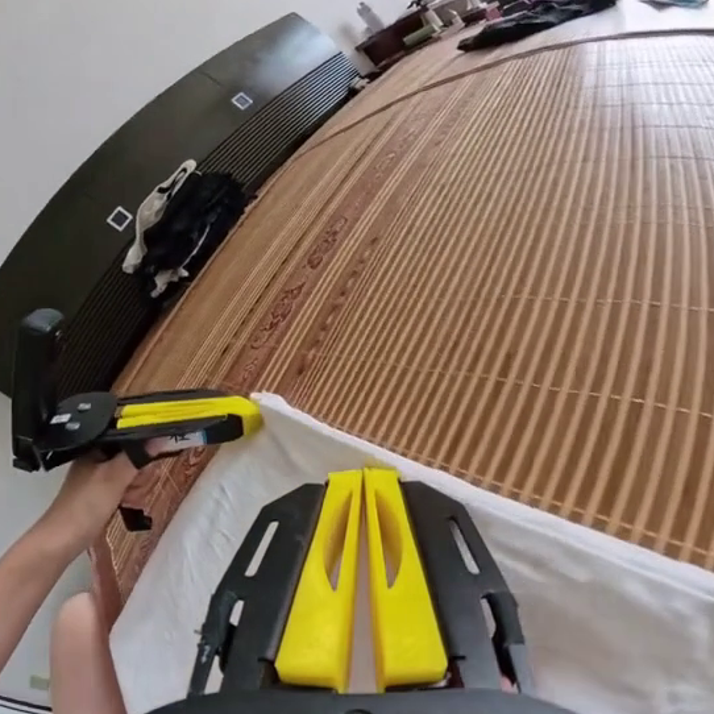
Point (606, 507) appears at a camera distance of 6 inches.
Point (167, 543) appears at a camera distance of 13 inches.
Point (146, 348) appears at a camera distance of 38 inches.
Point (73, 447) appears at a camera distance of 9 inches.
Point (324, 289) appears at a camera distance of 18 inches.
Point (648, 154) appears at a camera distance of 11 inches.
